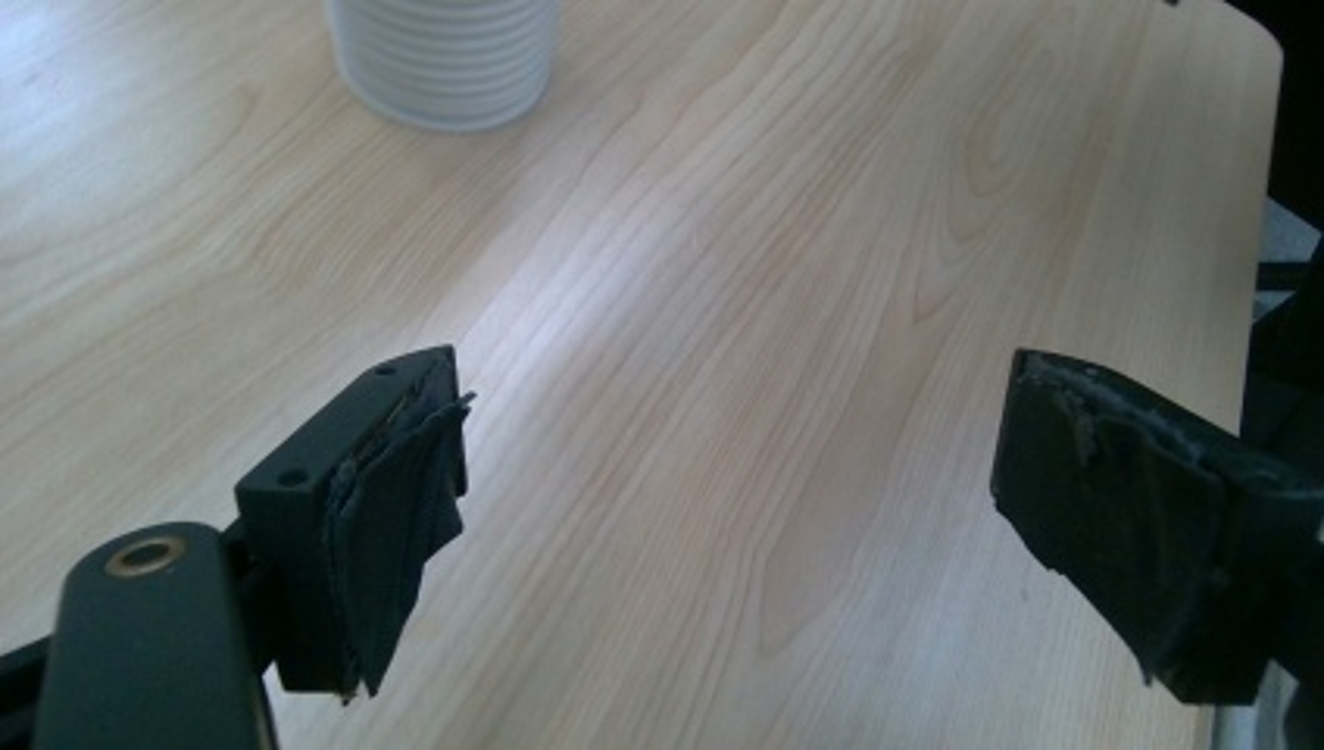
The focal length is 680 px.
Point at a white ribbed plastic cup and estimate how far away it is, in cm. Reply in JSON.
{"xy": [444, 60], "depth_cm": 20.6}
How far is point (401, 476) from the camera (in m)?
0.077
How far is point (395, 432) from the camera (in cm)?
7.7
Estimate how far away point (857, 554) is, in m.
0.194
